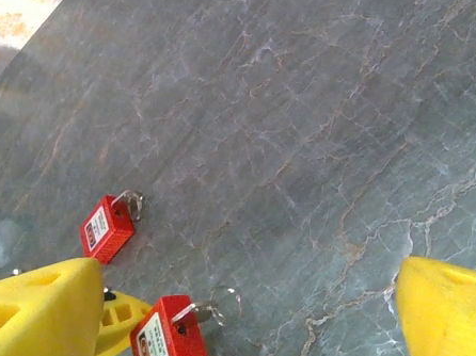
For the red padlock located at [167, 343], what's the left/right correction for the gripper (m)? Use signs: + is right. -0.045
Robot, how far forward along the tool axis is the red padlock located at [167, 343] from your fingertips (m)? 0.082
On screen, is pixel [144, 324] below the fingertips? yes
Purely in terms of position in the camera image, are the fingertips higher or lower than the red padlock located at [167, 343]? higher
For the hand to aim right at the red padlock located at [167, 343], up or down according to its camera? down
